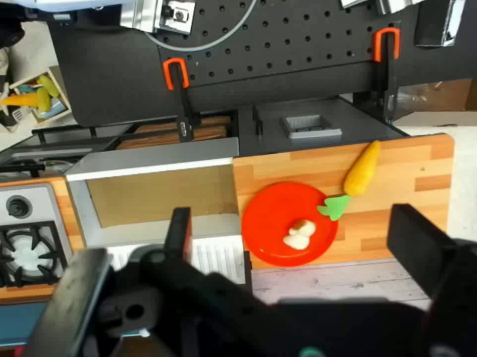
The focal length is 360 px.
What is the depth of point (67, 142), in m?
1.137
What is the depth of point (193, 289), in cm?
9.4
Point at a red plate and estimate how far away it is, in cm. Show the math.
Position in the image: (283, 204)
Opposite edges: (242, 224), (337, 224)
Size in the image = 337 - 242 = 95 px
Actual size ≈ 18.7 cm
Distance = focal length · actual size / size in the image = 360 · 18.7 / 95 = 70.9 cm
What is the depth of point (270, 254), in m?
0.739
